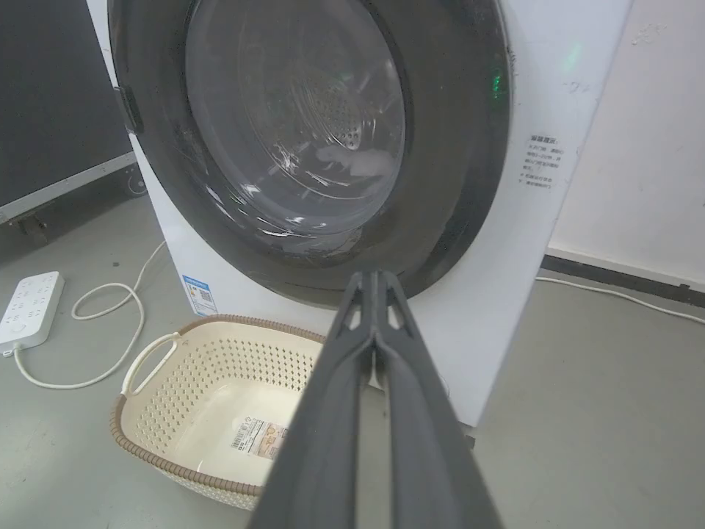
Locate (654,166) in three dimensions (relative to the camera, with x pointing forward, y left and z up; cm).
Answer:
(70.0, -62.1, 20.2)

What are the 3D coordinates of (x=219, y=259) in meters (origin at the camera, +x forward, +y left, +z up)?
(0.625, 0.231, 0.009)

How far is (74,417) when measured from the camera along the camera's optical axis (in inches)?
24.85

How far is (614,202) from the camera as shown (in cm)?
76.9

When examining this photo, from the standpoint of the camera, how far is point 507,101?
0.260 m

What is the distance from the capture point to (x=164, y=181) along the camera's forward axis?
1.723 feet

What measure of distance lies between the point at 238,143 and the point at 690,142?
0.833 m

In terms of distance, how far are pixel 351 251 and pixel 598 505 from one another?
523mm

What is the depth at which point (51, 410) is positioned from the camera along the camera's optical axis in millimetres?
642

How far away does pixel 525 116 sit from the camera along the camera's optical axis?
29.9 cm

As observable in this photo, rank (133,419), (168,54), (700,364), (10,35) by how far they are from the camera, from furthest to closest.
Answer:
(10,35), (700,364), (133,419), (168,54)

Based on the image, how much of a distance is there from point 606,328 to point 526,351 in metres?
0.211

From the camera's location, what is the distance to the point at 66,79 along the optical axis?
0.953 meters

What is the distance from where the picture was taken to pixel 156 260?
39.53 inches

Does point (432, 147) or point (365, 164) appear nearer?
point (432, 147)

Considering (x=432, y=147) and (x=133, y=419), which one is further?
(x=133, y=419)

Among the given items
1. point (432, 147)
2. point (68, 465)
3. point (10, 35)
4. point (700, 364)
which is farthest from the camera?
point (10, 35)

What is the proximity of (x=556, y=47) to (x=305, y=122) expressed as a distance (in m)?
0.281

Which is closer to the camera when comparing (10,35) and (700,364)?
(700,364)

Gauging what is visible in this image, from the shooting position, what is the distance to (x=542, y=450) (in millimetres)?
570

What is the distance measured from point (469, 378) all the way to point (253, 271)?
348 millimetres

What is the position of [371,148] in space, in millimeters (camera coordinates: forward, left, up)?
(418, -21, 136)

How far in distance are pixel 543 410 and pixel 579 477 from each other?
0.116 metres
